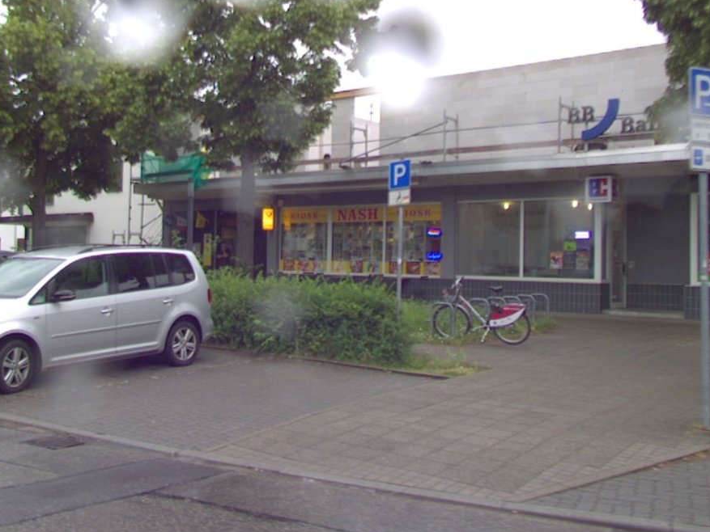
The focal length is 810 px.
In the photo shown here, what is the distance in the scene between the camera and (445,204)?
74.7ft

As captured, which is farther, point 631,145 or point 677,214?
point 677,214

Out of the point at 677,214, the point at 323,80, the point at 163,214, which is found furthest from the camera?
the point at 163,214

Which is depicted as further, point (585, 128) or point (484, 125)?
point (484, 125)

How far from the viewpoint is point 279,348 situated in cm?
1206

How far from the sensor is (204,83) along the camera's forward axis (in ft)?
66.1

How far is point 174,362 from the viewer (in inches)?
435

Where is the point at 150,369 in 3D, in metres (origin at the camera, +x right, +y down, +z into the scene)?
(-2.78, 1.38, 10.81)

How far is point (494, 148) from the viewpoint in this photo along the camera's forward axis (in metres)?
20.8

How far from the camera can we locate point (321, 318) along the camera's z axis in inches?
469

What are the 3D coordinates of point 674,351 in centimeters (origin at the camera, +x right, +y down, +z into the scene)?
(509, 132, 1357)

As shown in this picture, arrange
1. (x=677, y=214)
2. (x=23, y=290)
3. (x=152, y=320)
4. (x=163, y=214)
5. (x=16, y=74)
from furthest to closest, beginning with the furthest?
1. (x=163, y=214)
2. (x=16, y=74)
3. (x=677, y=214)
4. (x=152, y=320)
5. (x=23, y=290)

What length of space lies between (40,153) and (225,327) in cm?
1449

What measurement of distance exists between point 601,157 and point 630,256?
3751mm

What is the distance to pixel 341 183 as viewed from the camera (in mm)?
23538

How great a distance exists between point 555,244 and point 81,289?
45.7ft

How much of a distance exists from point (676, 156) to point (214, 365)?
11.7 m

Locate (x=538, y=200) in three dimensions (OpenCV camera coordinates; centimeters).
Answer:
(472, -168, 2146)

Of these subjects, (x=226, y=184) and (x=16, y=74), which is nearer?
(x=16, y=74)

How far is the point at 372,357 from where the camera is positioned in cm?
1142

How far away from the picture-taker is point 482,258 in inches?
942

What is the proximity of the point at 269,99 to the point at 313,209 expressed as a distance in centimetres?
915

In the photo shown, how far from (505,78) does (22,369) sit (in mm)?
15893
